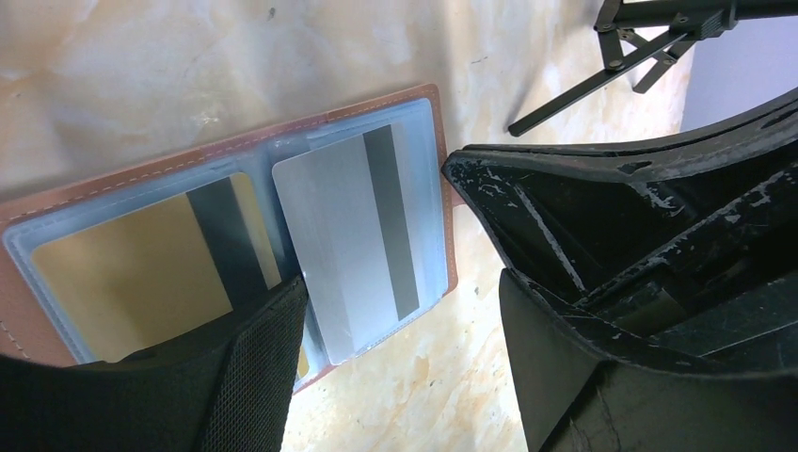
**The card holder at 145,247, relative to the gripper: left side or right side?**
left

